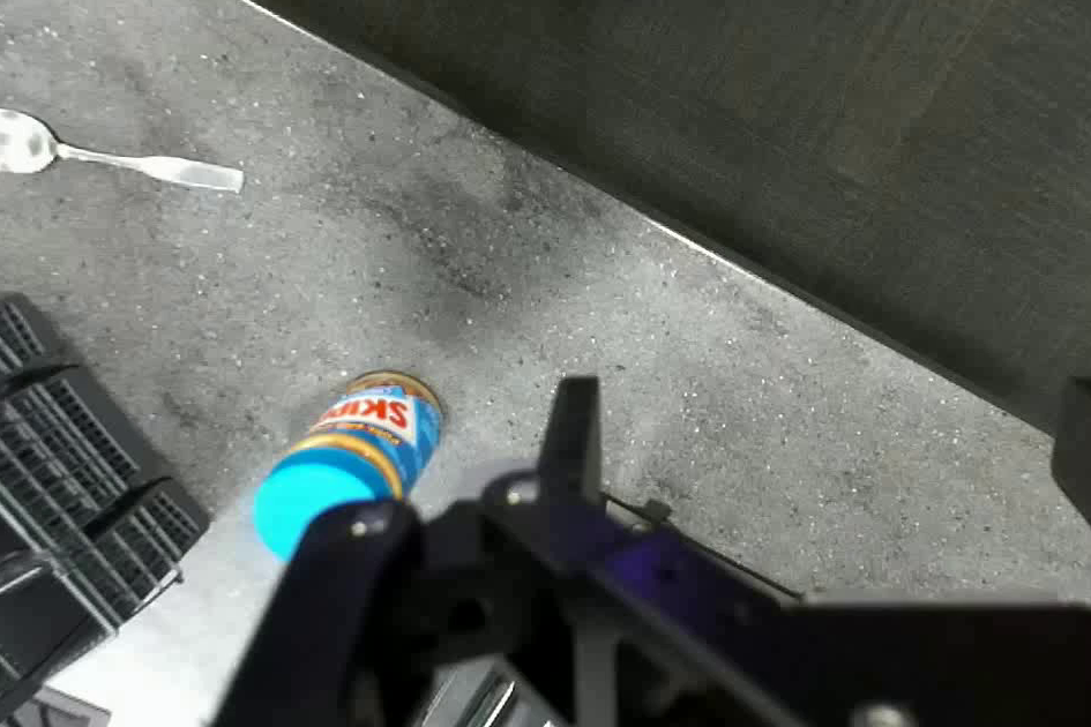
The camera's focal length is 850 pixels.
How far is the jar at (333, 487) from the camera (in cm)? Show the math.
Real size ≈ 14.7 cm
Edge pixels: (272, 553), (428, 386)
Size in the image = √((428 - 272)² + (553 - 386)²) = 229 px
Depth = focal length · real size / size in the image = 850 · 14.7 / 229 = 54.6 cm
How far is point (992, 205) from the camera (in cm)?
152.0
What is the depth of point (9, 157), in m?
0.52
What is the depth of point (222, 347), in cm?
57.3
